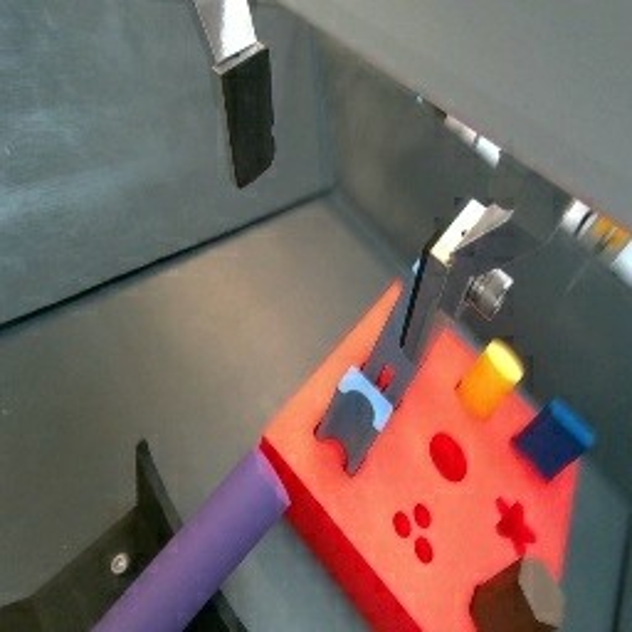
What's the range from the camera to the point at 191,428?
about 334 mm
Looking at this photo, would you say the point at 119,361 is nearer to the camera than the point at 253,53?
no
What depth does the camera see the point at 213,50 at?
about 135 mm
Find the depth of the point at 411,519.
about 295 mm
